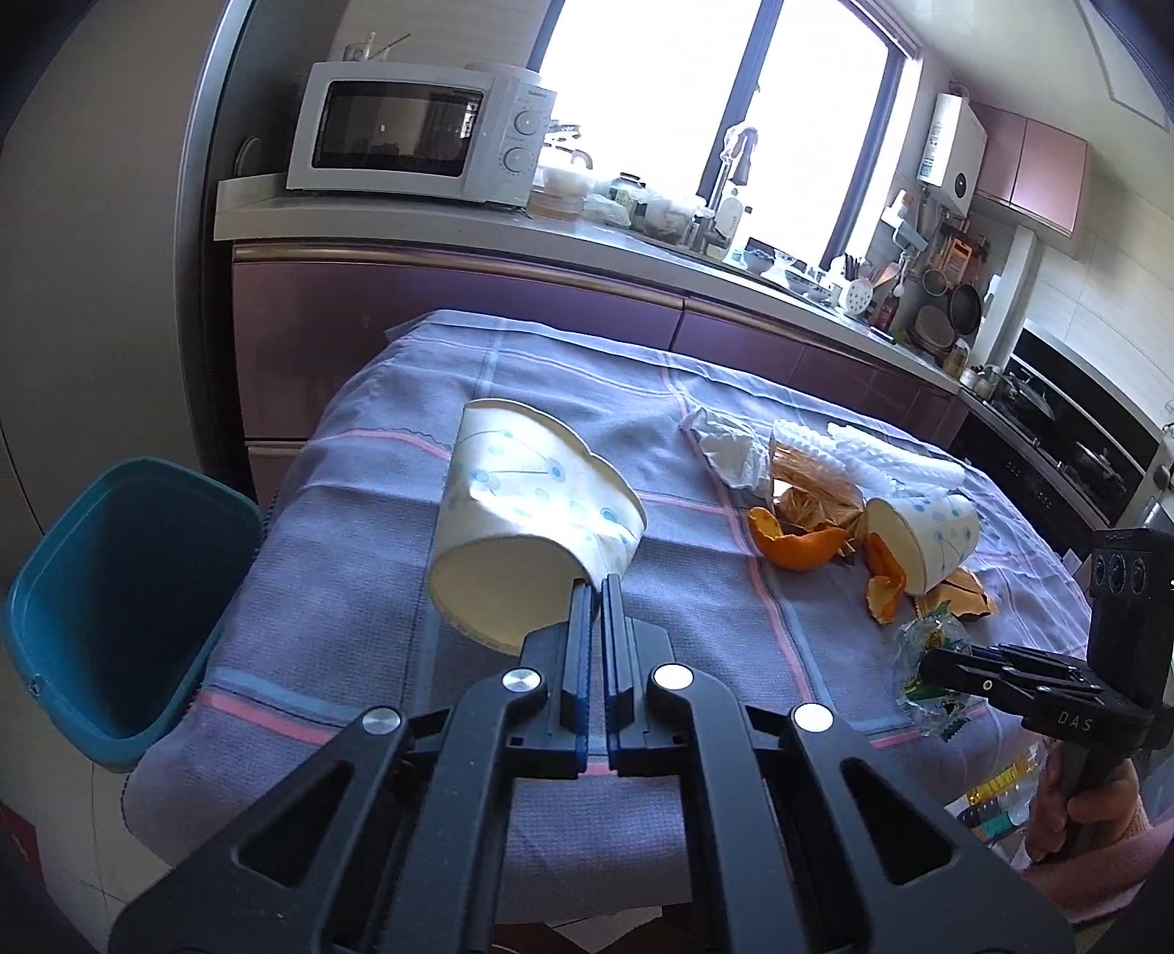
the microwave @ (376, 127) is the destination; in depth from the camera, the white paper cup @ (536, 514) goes farther
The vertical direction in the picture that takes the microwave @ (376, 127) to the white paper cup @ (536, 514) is down.
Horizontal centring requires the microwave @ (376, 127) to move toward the right.
